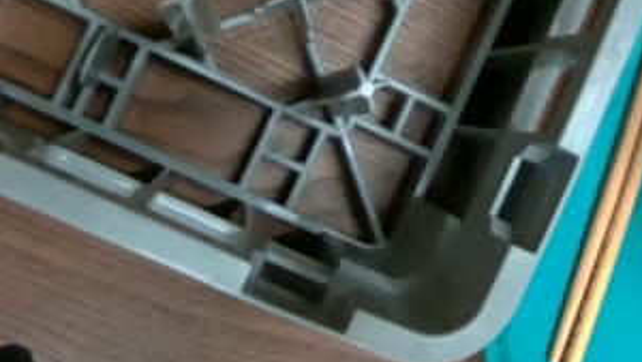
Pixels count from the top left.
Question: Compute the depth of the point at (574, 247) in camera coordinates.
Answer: 28.9 cm

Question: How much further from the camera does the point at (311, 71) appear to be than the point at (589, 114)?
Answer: 8.8 cm

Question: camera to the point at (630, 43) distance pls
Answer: 18.2 cm

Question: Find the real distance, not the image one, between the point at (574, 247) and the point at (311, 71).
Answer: 13.3 cm

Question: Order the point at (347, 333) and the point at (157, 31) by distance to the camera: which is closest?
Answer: the point at (347, 333)

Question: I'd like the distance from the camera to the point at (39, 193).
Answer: 16.9 cm

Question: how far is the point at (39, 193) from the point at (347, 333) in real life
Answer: 8.2 cm

